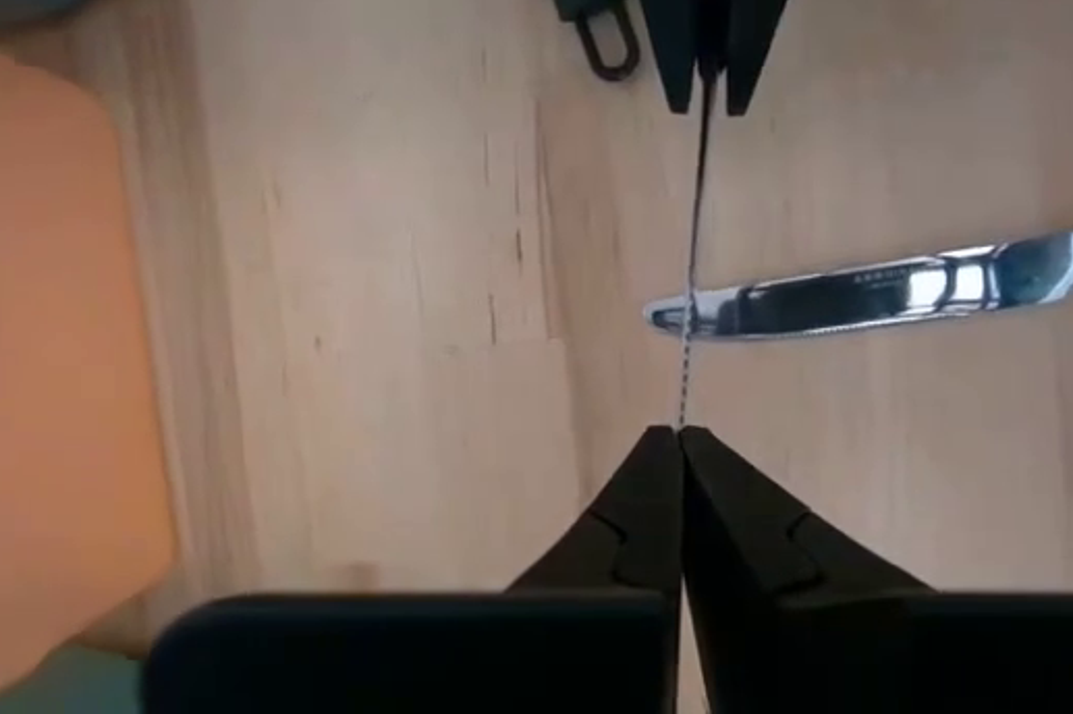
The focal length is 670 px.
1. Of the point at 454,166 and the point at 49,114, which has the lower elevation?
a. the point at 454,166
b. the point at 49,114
a
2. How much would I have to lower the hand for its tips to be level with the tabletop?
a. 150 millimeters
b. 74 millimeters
b
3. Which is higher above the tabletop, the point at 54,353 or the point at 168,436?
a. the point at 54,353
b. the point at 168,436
a
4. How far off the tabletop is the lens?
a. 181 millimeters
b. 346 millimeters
a
